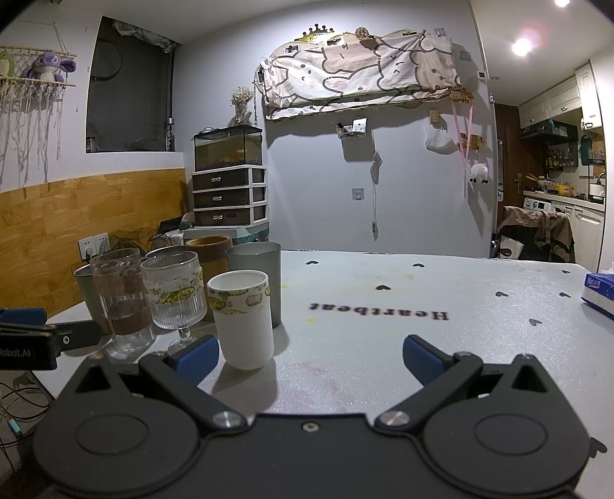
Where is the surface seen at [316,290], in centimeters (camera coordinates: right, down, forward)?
(0.5, 4.4, 52.2)

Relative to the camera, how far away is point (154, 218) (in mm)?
1341

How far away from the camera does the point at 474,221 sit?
1161mm

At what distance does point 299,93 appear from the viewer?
1.186 meters

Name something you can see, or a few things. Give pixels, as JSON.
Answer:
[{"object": "tissue box", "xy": [599, 294]}]

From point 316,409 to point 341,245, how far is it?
1186 millimetres

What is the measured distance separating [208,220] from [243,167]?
1.034 feet

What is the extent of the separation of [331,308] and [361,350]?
125 mm

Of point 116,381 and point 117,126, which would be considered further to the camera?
point 117,126

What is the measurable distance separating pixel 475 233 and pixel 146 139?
179.0 centimetres

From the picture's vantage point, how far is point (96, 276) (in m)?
0.285

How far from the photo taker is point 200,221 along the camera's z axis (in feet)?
4.354

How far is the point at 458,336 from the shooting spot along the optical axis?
0.337 m

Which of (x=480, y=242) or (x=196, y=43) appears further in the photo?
(x=196, y=43)

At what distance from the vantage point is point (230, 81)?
1.295 meters

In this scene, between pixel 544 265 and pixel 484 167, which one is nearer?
pixel 544 265

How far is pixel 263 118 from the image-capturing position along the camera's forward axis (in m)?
1.316

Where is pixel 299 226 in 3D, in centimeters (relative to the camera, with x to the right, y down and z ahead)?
(-6.8, -20.3, 143.3)
